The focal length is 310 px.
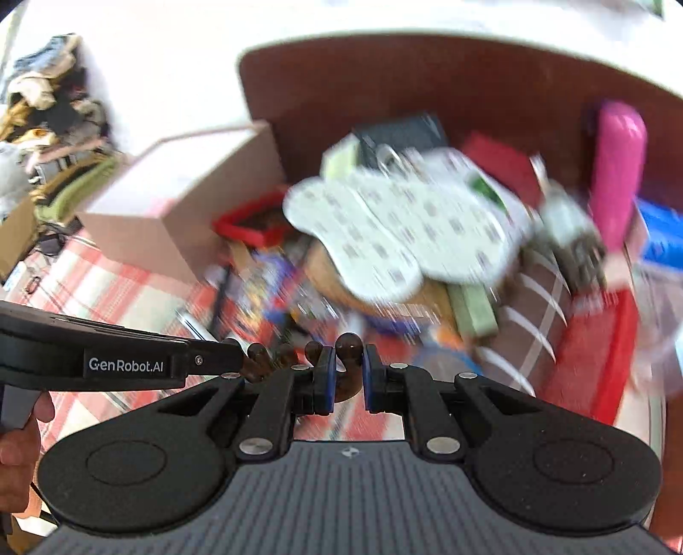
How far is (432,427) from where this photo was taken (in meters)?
0.062

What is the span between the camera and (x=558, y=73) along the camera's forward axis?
269 mm

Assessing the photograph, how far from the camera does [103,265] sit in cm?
48.7

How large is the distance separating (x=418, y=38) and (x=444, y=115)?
11.2cm

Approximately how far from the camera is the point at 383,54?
1.126 ft

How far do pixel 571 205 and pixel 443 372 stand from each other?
0.236m

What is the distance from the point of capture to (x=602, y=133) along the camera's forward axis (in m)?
0.258

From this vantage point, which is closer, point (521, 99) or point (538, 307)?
point (538, 307)

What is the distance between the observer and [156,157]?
0.571 metres

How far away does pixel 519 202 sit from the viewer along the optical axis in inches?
10.53

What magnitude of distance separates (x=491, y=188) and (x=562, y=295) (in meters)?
0.117

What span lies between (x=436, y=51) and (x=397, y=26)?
0.065 m

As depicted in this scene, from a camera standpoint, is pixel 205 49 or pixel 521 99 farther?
pixel 205 49

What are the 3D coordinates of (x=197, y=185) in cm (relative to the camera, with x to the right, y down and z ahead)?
(-19.8, -11.6, 36.5)

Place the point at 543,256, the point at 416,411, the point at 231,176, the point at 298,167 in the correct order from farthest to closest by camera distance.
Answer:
the point at 298,167, the point at 231,176, the point at 543,256, the point at 416,411

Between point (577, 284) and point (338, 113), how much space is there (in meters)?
0.388

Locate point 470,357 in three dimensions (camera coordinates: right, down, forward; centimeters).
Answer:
(9.1, 6.3, 22.7)

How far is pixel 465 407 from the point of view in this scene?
77mm

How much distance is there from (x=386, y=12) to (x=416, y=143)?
198mm

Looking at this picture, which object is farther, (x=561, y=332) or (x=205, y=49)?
(x=205, y=49)

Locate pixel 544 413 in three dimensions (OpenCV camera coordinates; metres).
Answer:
(0.045, 0.033, 0.060)

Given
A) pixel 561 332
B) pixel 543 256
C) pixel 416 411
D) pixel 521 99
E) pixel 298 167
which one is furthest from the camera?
pixel 298 167

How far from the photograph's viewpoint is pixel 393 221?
28.3 cm
